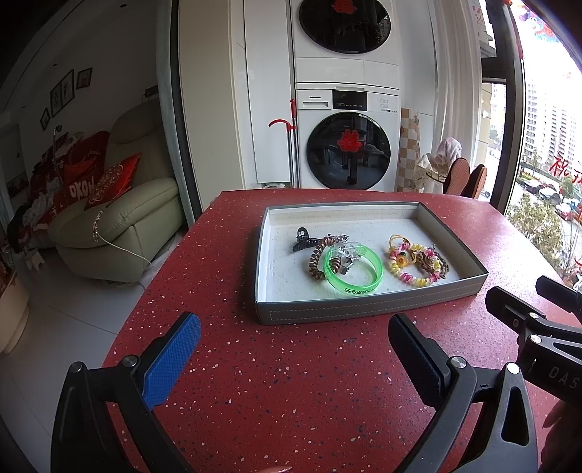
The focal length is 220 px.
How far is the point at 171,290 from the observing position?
27.2cm

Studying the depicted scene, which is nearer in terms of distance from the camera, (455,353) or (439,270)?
(455,353)

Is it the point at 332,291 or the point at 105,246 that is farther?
the point at 105,246

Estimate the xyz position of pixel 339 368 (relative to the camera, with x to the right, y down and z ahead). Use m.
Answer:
(0.041, 0.108, 0.179)

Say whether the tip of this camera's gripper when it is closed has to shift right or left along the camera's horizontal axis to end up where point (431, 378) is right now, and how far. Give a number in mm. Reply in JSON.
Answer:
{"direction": "right", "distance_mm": 48}

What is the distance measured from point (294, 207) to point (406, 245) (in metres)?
0.189

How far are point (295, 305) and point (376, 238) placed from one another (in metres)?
0.197

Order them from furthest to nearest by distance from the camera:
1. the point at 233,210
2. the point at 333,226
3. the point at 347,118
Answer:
the point at 347,118 > the point at 233,210 > the point at 333,226

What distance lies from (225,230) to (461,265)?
0.393 meters

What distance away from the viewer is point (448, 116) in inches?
34.25

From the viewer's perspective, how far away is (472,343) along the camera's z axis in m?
0.172

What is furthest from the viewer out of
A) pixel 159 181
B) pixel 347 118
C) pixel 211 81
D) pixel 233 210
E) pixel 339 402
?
pixel 347 118

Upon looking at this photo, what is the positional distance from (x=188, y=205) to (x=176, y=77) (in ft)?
2.278

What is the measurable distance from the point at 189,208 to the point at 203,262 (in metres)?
0.949

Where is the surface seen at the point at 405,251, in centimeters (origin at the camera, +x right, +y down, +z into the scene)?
(16.4, 0.3, 30.2)

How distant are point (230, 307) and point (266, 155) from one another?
1176mm

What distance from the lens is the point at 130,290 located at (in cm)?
100.2

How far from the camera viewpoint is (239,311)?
0.789ft

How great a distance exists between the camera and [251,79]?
38.19 inches

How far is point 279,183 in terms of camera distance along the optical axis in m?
1.346

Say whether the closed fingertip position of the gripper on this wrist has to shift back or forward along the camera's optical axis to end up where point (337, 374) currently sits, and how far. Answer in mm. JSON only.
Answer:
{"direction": "forward", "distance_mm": 44}

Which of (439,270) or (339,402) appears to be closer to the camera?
(339,402)

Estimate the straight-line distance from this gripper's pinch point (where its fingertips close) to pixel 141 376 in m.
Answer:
0.093

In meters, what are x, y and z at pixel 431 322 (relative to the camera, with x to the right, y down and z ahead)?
(0.152, 0.082, 0.206)

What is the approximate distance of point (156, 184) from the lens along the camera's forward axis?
36.47 inches

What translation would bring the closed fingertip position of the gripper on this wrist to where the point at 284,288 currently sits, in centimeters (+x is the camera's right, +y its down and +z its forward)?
(-1.1, 1.2, 13.3)

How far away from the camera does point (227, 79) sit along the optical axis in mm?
739
